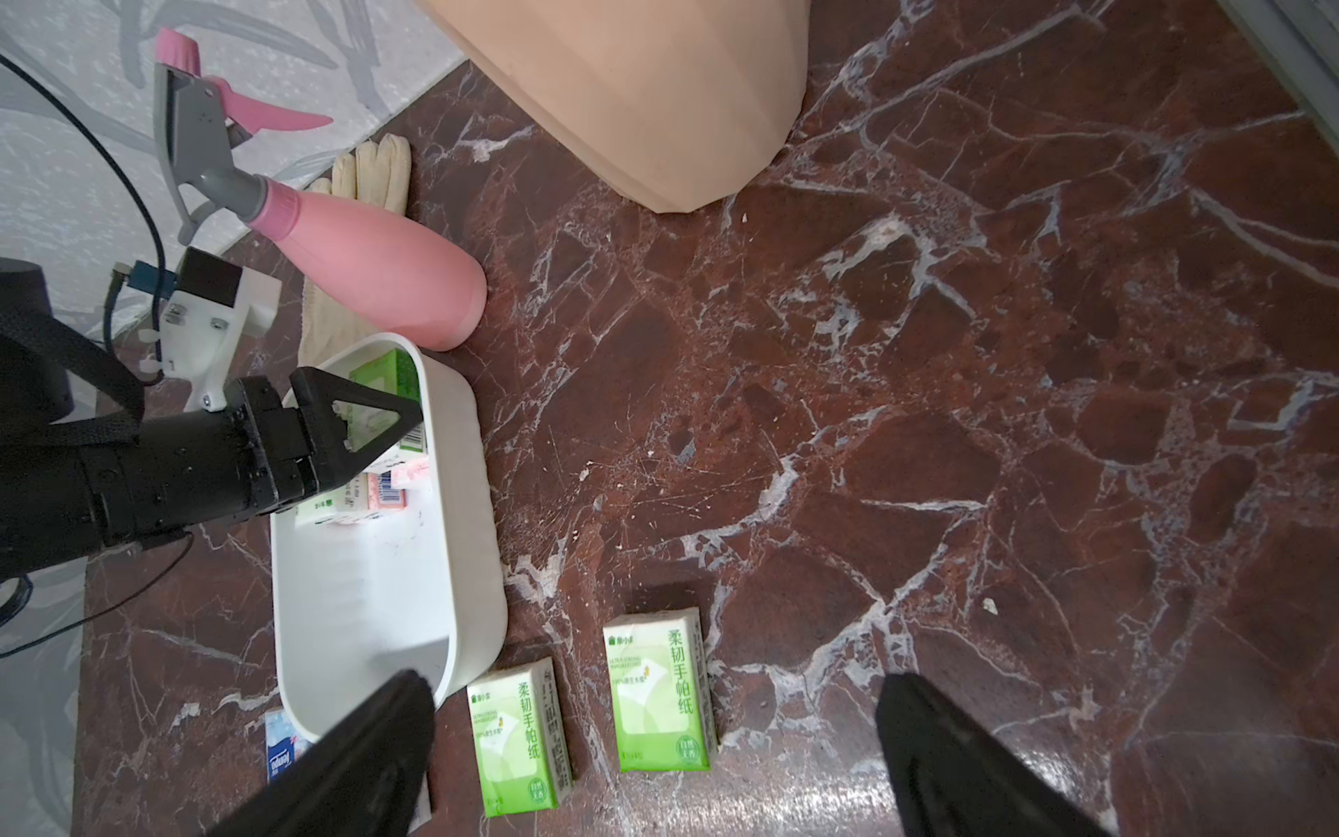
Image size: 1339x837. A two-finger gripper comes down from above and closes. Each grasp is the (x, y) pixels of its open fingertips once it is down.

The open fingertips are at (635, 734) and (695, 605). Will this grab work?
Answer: No

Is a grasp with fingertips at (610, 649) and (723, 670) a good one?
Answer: Yes

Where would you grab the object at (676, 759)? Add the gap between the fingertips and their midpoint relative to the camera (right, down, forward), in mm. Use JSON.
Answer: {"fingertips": [[606, 679], [721, 616]], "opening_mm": 86, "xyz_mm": [5, 130, 288]}

